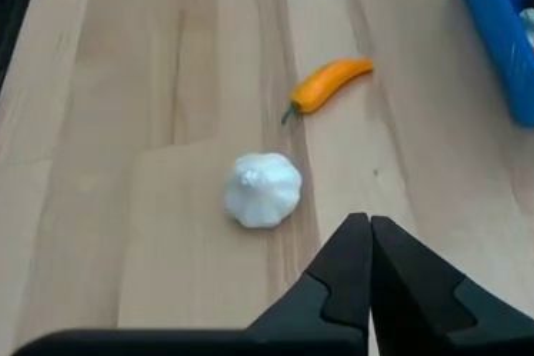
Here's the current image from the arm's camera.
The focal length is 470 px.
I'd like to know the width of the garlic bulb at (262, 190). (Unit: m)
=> 0.035 m
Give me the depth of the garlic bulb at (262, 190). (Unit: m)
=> 0.205 m
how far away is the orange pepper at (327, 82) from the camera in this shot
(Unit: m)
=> 0.252 m
